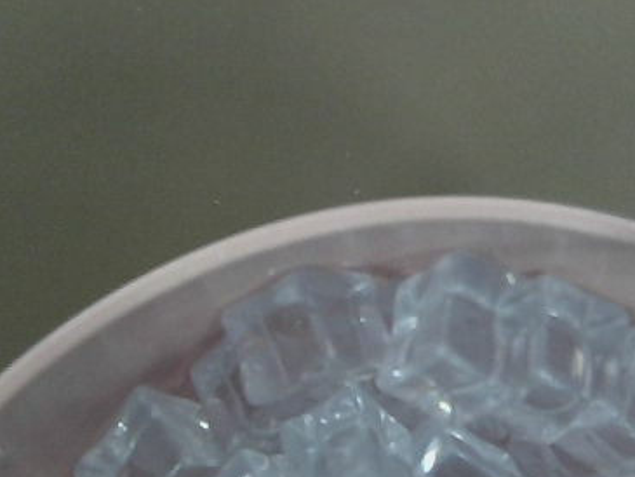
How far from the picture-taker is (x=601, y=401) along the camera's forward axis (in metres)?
0.151

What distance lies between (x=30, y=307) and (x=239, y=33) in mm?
91

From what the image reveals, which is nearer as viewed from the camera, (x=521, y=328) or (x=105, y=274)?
(x=521, y=328)

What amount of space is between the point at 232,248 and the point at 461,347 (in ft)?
0.169

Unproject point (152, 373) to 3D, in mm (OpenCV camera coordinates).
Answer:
(-33, 27, 164)

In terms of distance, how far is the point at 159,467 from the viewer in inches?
6.35

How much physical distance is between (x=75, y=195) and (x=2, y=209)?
19 millimetres

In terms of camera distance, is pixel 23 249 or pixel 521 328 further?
pixel 23 249

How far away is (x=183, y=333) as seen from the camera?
0.521 feet

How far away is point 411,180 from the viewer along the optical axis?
221mm

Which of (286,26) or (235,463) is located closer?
(235,463)

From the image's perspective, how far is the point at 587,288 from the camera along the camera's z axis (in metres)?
0.153

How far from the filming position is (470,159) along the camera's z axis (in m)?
0.222

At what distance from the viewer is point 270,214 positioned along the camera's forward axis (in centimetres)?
22.0

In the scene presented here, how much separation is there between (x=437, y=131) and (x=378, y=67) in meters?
0.024

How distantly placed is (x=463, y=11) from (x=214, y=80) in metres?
0.071

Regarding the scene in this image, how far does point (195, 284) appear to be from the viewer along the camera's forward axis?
14.3cm

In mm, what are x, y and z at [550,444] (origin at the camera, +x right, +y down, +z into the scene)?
(47, 41, 160)

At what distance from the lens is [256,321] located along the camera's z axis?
0.503 feet

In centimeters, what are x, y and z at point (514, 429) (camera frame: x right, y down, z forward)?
(3.9, 3.8, 15.8)

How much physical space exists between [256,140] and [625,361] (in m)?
0.111
